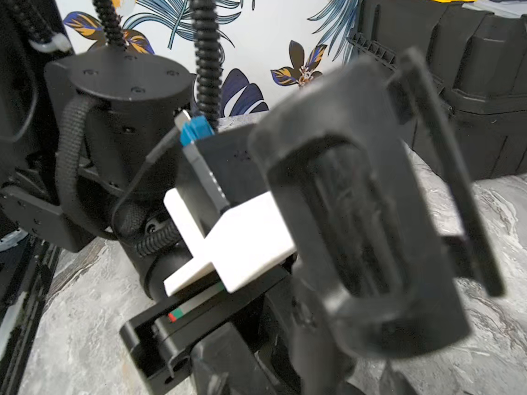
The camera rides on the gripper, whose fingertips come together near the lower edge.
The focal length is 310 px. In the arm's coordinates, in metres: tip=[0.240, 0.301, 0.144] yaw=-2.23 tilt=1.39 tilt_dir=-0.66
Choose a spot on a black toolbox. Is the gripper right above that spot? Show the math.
Black toolbox: pixel (524, 60)
Spot straight below the gripper: (311, 391)
Offset right in the picture ≈ 0.225 m
Offset up in the picture ≈ 0.310 m
Picture right, in the arm's axes = (cos(yaw), sin(yaw)) = (cos(-2.23), sin(-2.23)) = (-0.612, -0.790)
Picture up, in the arm's axes = (-sin(yaw), cos(yaw)) = (0.790, -0.612)
Move = offset right × picture right + offset up × picture up = 0.225 × (-0.612, -0.790) + 0.310 × (0.790, -0.612) = (0.107, -0.367) m
Goal = tip + move = (0.240, 0.301) + (0.107, -0.367) = (0.347, -0.066) m
Length of the move = √(0.107² + (-0.367)²) = 0.382 m
Lined up (within 0.02 m)? 0.382 ≥ 0.02, so no
